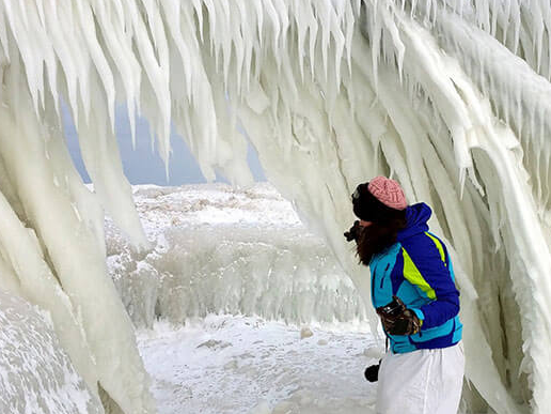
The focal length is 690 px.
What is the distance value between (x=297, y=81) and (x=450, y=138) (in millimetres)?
681

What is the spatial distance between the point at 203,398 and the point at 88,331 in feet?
4.46

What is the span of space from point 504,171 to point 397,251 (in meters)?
0.63

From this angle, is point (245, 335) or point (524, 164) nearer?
point (524, 164)

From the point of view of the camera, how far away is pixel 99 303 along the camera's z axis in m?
2.67

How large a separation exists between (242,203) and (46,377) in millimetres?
6470

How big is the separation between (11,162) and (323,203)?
1.21m

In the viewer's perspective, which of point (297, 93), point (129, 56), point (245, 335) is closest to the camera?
point (129, 56)

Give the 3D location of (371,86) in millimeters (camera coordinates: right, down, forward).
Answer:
(403, -504, 2895)

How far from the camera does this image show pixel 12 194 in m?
2.73

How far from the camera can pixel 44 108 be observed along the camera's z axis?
263 centimetres

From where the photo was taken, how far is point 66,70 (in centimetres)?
234

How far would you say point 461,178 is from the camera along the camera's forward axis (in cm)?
252

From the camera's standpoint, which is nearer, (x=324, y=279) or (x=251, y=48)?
(x=251, y=48)

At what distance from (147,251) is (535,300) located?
393 cm

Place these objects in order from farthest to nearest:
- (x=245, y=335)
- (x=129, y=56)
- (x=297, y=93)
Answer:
1. (x=245, y=335)
2. (x=297, y=93)
3. (x=129, y=56)

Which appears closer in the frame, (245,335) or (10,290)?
(10,290)

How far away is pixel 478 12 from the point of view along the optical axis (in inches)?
104

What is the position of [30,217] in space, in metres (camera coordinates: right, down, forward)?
(-0.91, 0.04, 2.69)

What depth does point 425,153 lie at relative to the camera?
2.98m

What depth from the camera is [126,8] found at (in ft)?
7.65

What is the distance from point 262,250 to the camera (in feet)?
19.7

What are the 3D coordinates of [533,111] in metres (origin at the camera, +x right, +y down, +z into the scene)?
(0.98, -0.36, 2.56)
